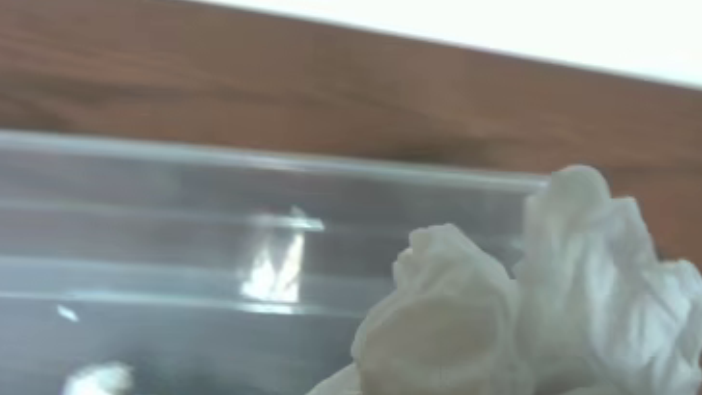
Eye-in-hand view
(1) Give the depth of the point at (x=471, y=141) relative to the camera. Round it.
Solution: 14 inches
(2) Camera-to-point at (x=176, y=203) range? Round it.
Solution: 12 inches
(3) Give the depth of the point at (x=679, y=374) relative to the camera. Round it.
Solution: 4 inches
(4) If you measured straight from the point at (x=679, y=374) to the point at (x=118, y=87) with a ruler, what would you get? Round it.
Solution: 13 inches
